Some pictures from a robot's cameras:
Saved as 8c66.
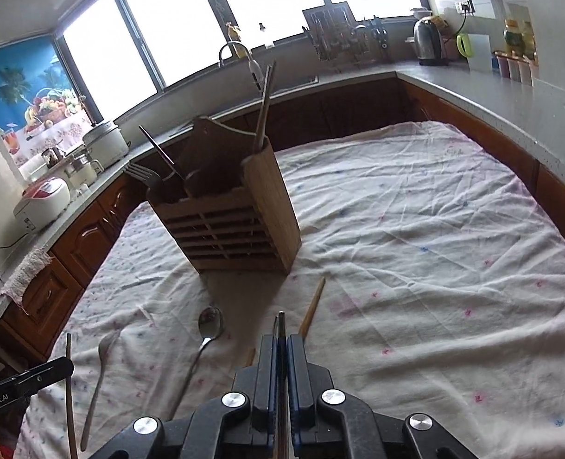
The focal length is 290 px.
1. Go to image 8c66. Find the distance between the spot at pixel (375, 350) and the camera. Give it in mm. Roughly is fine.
215 mm
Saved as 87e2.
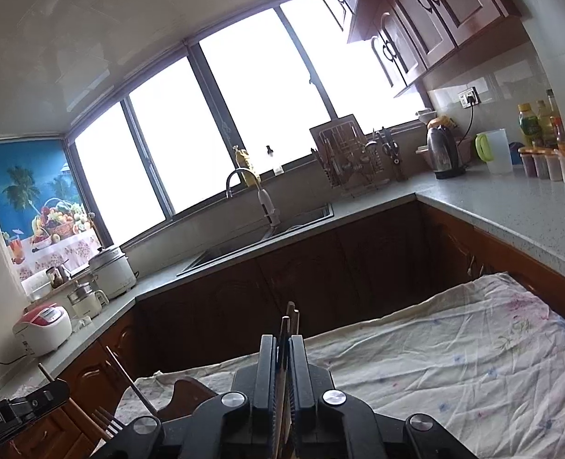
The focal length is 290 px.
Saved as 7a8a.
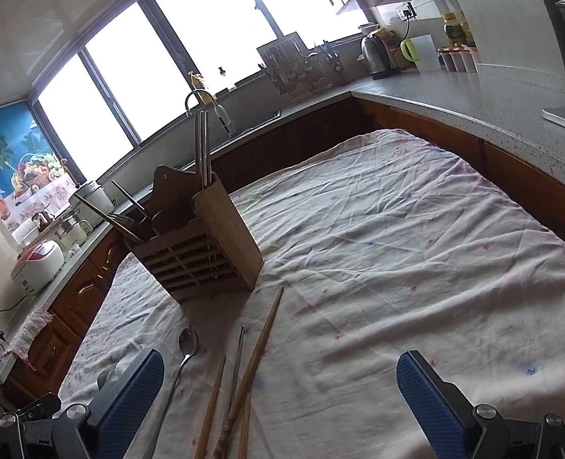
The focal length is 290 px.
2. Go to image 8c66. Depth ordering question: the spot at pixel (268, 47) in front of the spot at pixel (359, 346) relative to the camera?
nope
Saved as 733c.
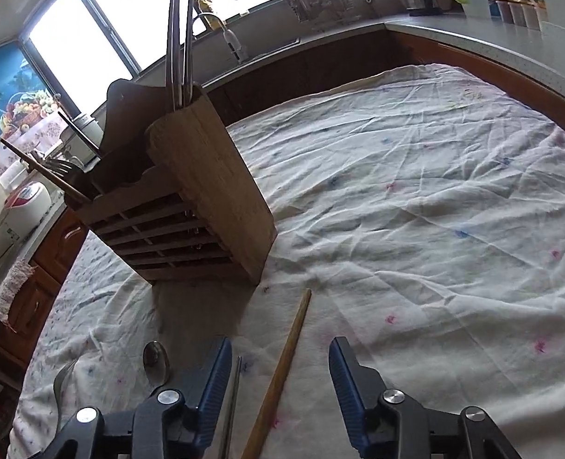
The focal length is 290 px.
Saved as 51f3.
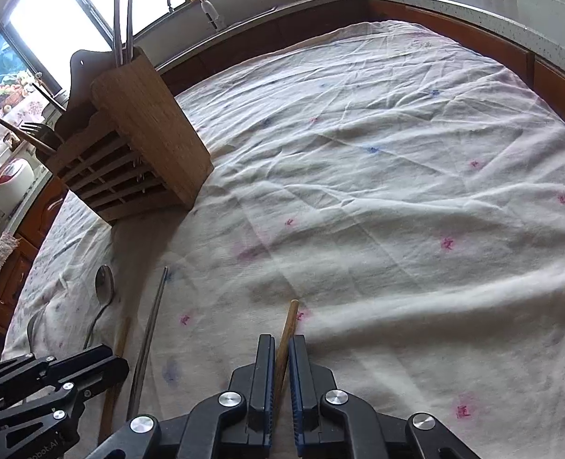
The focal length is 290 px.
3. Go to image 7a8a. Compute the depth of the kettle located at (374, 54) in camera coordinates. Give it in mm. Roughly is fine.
1134 mm
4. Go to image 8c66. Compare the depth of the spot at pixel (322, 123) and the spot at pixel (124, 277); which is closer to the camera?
the spot at pixel (124, 277)
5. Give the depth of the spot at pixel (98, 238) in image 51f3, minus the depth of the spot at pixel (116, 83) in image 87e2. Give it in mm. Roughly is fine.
-1494 mm
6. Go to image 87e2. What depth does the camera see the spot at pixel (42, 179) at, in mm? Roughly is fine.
1604 mm
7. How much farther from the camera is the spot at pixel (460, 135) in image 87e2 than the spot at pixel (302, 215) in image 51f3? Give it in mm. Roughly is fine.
1125 mm
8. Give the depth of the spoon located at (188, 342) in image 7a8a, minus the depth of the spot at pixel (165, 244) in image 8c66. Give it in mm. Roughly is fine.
-187 mm
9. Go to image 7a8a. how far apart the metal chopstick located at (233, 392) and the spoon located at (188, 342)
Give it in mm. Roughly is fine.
106 mm
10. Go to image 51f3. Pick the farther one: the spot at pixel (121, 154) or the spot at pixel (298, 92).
the spot at pixel (298, 92)
